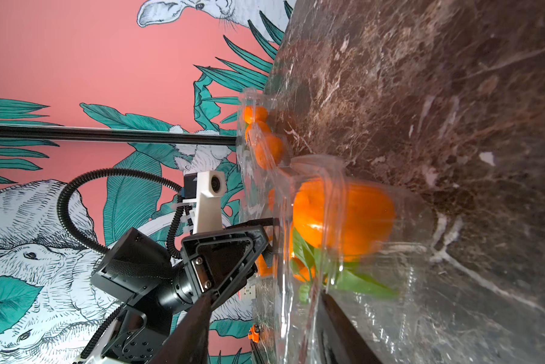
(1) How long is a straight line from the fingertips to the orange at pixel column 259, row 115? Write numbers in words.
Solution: Sixteen inches
